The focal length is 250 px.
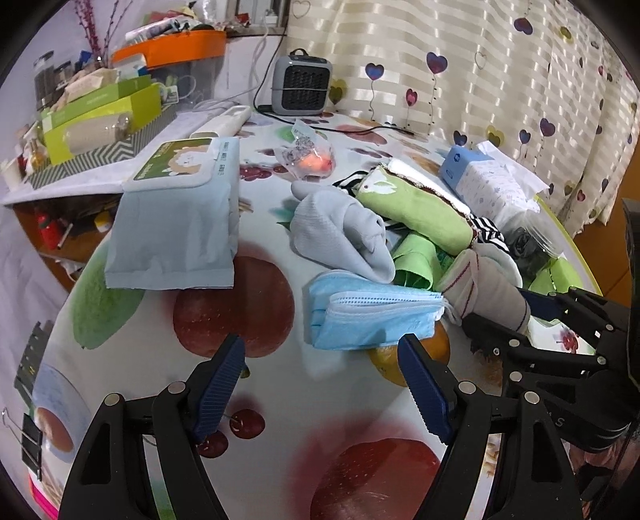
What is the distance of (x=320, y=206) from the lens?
0.156 m

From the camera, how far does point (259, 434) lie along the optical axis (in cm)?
10.7

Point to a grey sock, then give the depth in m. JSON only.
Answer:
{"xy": [340, 232], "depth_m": 0.154}

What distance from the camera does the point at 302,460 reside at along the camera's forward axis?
101 mm

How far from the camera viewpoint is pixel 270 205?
225 mm

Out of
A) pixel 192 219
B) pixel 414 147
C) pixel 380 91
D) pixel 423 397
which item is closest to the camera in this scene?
pixel 423 397

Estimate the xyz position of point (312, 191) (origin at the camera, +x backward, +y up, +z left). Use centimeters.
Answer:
(-16.5, 5.6, 0.5)

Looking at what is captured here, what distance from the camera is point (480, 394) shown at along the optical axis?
65 mm

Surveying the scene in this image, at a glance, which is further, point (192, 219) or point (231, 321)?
point (231, 321)

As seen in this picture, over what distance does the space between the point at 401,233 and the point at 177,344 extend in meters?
0.208

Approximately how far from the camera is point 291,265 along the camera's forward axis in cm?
18.2

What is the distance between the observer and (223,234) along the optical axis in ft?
0.430

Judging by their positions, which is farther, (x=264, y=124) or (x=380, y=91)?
(x=380, y=91)

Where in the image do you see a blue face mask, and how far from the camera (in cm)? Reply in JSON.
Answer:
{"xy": [367, 316], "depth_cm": 12.3}

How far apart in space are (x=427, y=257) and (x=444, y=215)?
4.6 centimetres

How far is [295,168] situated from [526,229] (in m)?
0.268

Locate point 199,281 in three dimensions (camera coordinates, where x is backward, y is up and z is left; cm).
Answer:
(-12.7, -0.6, 6.8)

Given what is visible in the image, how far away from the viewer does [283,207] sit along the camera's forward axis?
0.225 m

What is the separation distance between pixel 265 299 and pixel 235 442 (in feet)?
0.306
